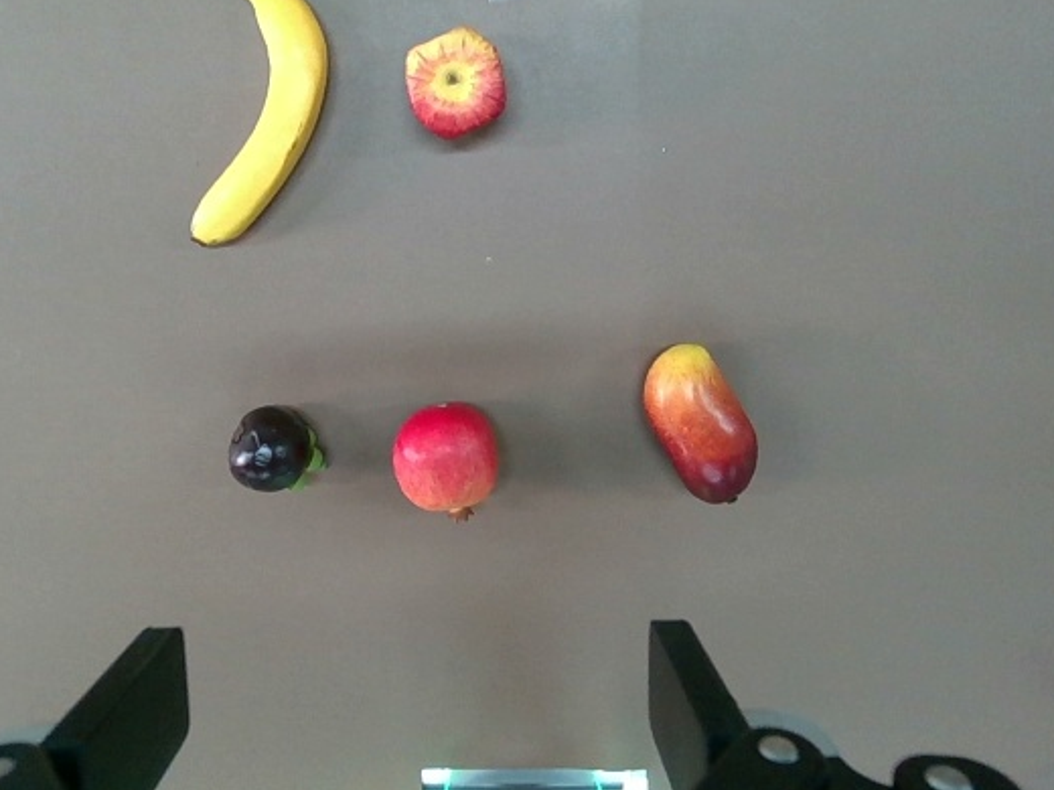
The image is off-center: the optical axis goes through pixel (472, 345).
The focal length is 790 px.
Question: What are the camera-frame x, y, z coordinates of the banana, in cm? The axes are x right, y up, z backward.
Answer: (-13.3, 13.5, -52.8)

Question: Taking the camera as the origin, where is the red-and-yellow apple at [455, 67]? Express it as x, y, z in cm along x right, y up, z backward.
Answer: (-1.1, 17.6, -49.6)

